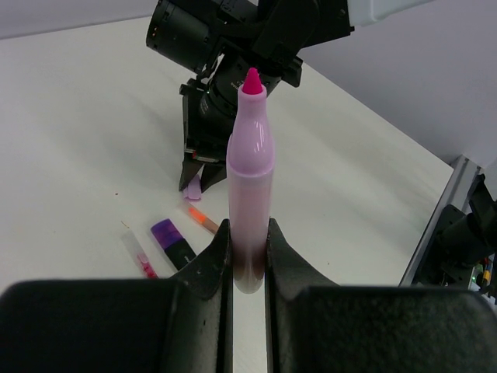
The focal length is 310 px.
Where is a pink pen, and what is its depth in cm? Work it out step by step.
Pixel: (251, 144)
Edges: (227, 180), (271, 180)
Apparent size = 271 - 227 = 44 px
Physical size: about 1.3 cm
Depth = focal length * physical size / apparent size = 310 * 1.3 / 44 = 9.2 cm
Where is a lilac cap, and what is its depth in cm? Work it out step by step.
Pixel: (165, 231)
Edges: (157, 239), (175, 227)
Apparent size = sqrt((175 - 157)^2 + (239 - 227)^2) = 22 px
Physical size: about 2.4 cm
Depth = focal length * physical size / apparent size = 310 * 2.4 / 22 = 33.8 cm
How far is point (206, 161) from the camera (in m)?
0.345
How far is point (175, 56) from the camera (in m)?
0.263
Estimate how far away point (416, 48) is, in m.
0.637
